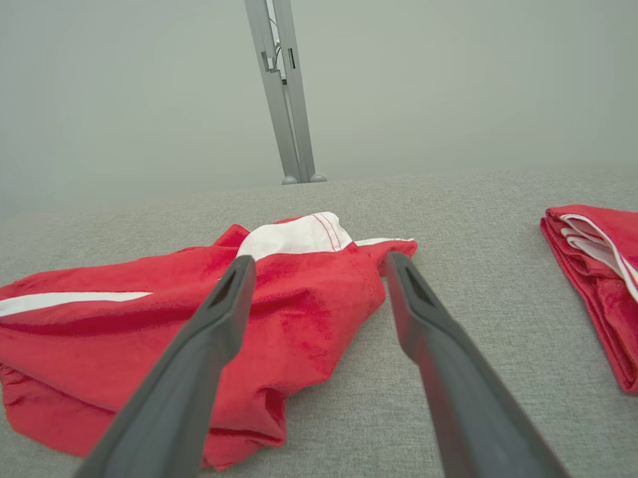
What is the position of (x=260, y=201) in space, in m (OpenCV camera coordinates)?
(-0.077, -0.049, 0.428)

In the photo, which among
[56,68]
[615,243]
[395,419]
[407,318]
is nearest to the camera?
[407,318]

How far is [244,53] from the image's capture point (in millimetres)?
628

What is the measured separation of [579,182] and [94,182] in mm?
1015

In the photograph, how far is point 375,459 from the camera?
18.2 centimetres

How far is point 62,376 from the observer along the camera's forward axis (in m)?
0.197

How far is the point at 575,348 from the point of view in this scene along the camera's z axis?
0.216 metres

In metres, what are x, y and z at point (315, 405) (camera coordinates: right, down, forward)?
(-0.003, 0.105, 0.206)

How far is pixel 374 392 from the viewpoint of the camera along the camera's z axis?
20.9cm

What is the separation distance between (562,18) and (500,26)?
0.101 metres

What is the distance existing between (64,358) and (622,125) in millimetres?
924

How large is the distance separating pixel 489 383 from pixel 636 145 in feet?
2.865

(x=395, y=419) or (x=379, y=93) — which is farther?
(x=379, y=93)

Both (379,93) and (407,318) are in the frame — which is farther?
(379,93)

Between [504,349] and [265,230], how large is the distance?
0.608 ft

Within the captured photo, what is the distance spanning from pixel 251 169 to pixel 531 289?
2.130 feet

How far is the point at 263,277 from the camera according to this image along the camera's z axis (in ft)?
0.715

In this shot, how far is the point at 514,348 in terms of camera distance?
22.1 cm

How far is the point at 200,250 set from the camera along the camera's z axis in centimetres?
26.6

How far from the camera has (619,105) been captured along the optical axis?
0.617m

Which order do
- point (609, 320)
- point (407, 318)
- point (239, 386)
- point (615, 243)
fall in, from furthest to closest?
1. point (615, 243)
2. point (609, 320)
3. point (239, 386)
4. point (407, 318)

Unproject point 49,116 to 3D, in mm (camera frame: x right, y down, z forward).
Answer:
(-645, -294, 744)
